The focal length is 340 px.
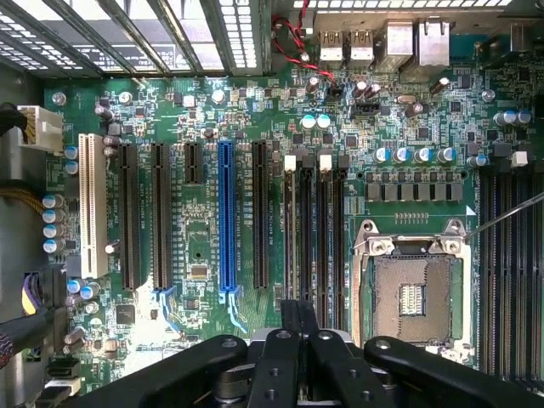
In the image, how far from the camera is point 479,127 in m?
0.210

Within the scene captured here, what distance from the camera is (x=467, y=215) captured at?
0.211 metres

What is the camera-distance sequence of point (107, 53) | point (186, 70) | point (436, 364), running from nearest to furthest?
point (436, 364)
point (107, 53)
point (186, 70)

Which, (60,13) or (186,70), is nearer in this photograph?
(60,13)

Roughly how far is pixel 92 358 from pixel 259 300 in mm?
114

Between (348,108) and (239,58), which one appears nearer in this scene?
(239,58)

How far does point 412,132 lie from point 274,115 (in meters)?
0.088

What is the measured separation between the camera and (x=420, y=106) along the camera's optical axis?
19.8 cm

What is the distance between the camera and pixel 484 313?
21.1 centimetres

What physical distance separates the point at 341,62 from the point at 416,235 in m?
0.116

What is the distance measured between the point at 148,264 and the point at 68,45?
0.129 metres

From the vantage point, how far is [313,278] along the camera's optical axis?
0.211 m

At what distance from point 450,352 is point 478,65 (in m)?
0.183

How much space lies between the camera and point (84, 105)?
209 mm

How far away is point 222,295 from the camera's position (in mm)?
200

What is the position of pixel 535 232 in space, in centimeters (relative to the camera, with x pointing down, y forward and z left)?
(1.6, 21.0, -16.8)

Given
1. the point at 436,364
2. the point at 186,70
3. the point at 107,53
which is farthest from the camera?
the point at 186,70

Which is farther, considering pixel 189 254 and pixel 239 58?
pixel 189 254

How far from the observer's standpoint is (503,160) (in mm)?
195

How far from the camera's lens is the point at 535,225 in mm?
210

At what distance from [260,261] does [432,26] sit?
16.4 cm

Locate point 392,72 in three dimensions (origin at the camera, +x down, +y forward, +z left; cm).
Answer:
(-8.5, 20.8, -7.6)

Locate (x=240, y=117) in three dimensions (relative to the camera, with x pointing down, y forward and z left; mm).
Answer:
(-57, 210, 19)
